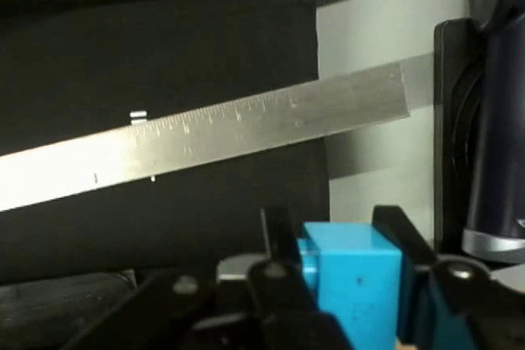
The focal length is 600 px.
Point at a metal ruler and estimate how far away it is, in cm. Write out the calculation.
Position in the image: (112, 159)
Opposite edges: (104, 131), (116, 184)
Size in the image = sqrt((116 - 104)**2 + (184 - 131)**2) = 54 px
True size ~ 2.7 cm
Distance = focal length * true size / size in the image = 600 * 2.7 / 54 = 30.0 cm
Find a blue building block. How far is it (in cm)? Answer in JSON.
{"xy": [360, 300], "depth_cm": 14.1}
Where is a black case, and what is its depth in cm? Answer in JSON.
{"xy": [112, 52], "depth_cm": 29.3}
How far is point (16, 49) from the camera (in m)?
0.29
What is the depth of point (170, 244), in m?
0.30
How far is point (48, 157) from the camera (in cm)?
29.7
